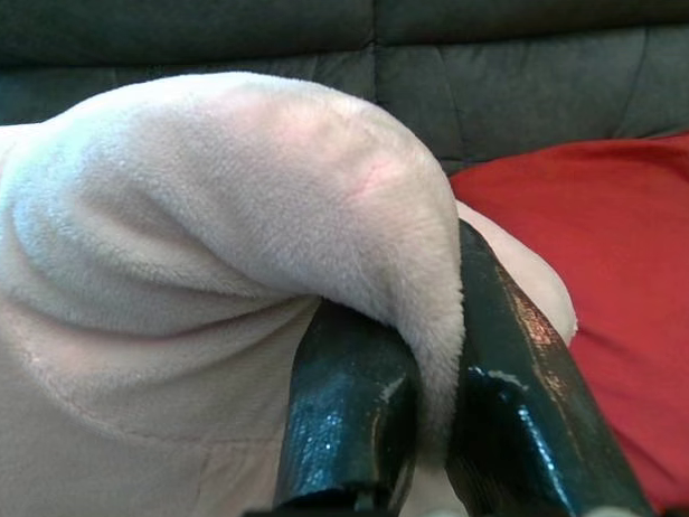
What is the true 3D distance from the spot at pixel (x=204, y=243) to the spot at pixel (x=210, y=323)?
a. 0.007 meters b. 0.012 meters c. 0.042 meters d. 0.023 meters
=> d
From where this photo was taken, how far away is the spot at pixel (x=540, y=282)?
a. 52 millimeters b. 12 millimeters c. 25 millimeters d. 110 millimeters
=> d
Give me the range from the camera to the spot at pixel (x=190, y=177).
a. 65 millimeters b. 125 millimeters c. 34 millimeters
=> a
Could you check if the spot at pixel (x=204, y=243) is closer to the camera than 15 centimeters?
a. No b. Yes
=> b
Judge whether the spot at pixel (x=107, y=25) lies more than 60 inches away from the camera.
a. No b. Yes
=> a
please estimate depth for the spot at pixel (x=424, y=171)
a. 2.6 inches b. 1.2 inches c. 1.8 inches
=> a
